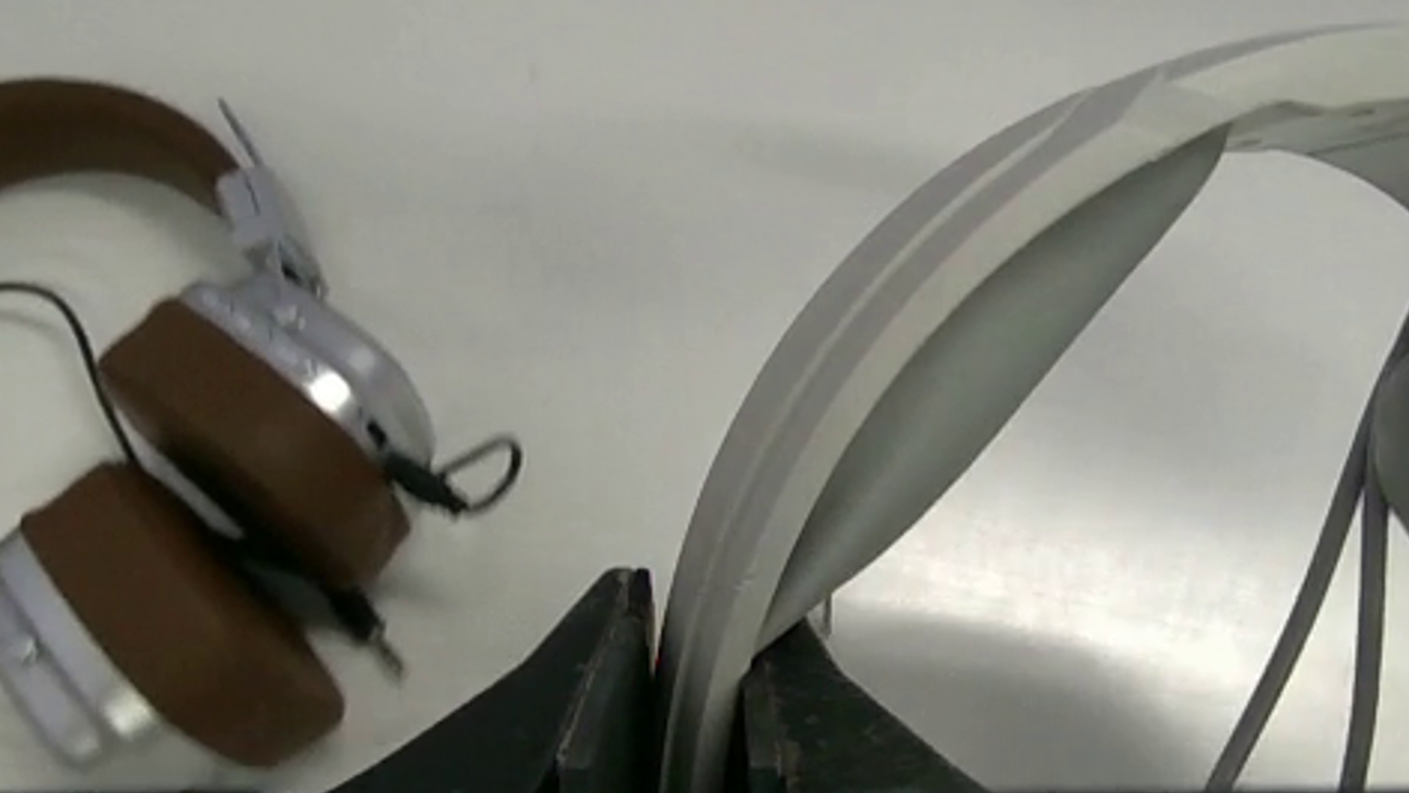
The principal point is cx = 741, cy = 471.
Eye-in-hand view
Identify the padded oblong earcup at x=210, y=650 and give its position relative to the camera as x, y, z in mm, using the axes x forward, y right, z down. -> [234, -107, 36]
